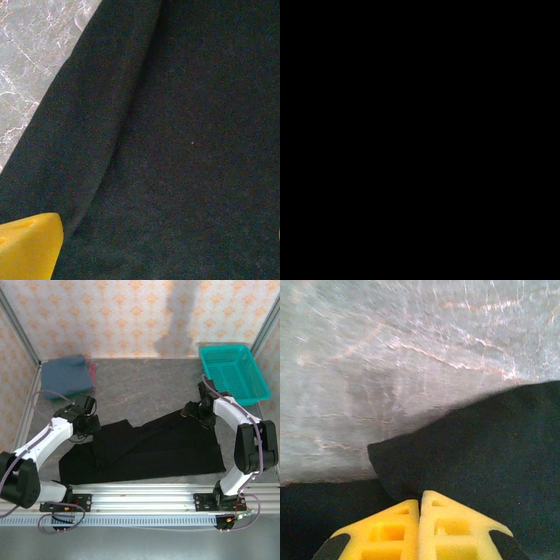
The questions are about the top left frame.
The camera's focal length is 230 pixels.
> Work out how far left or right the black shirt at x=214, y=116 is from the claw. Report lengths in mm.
right by 25 millimeters
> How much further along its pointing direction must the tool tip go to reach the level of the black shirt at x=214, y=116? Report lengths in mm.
around 51 millimeters
